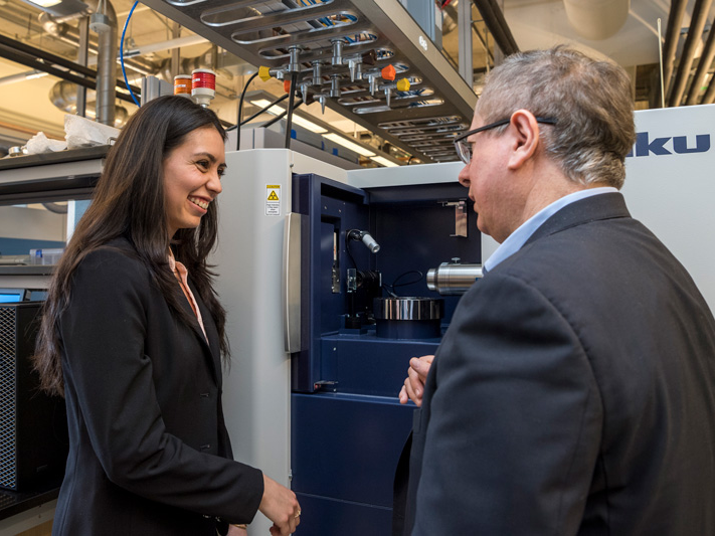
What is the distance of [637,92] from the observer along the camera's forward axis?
5528 millimetres

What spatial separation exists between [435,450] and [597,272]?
0.75 ft

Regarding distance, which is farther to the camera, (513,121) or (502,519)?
(513,121)

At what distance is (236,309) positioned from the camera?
1302mm

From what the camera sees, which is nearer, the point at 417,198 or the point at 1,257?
the point at 417,198

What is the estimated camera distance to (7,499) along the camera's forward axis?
1.17 meters

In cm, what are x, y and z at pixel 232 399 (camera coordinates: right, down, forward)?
(-30, 31, 130)

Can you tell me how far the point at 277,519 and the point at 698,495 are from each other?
0.72 meters

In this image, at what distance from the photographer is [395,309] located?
4.41 ft

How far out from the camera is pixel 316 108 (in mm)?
4802

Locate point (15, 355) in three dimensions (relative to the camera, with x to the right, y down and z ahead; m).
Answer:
(-0.76, 0.19, 1.21)

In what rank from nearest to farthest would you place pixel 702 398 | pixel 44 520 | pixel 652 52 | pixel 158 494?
1. pixel 702 398
2. pixel 158 494
3. pixel 44 520
4. pixel 652 52

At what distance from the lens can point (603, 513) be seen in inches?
20.2

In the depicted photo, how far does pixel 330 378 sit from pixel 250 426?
22cm

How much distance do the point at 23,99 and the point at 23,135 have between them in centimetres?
36

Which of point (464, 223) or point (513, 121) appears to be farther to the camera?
point (464, 223)

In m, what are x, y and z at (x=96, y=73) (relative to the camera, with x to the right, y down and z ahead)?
(-1.71, -1.27, 3.57)

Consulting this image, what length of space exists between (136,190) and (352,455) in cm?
77

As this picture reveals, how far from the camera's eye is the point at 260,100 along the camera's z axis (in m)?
3.10

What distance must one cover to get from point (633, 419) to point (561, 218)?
8.8 inches

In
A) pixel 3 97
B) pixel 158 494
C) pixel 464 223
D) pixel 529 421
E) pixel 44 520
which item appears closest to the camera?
pixel 529 421

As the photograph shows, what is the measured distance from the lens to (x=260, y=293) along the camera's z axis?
1.28 m

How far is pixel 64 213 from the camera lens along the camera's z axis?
5118 mm
